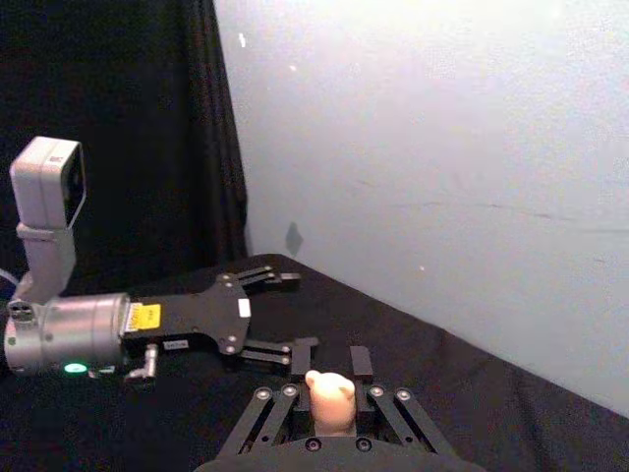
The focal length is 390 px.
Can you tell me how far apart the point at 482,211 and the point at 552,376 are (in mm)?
193

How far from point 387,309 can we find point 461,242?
162 mm

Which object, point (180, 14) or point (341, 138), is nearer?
point (341, 138)

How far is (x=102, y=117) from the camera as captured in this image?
795mm

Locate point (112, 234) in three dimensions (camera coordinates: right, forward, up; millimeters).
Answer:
(-439, 847, 4)

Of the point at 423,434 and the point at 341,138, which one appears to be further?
the point at 341,138

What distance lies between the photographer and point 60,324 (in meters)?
0.280

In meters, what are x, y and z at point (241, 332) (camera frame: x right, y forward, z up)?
(-0.056, 0.303, -0.076)

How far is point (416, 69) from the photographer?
18.56 inches

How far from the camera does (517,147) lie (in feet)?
1.290

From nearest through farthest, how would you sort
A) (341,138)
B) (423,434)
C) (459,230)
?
(423,434) < (459,230) < (341,138)

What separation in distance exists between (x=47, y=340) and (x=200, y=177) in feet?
2.265

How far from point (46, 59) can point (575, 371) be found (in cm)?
96.5

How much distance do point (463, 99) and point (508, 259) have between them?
0.185m

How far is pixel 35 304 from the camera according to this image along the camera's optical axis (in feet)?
0.877

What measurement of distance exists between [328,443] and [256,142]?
80.9 centimetres

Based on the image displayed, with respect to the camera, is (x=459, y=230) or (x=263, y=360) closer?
(x=263, y=360)

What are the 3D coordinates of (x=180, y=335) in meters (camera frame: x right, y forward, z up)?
(-0.102, 0.300, -0.077)

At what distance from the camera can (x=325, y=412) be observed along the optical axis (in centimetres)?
13.5

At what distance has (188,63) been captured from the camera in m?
0.870

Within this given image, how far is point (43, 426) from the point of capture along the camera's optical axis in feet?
1.333

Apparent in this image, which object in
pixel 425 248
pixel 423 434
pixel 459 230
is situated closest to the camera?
pixel 423 434

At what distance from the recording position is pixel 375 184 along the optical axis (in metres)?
0.576
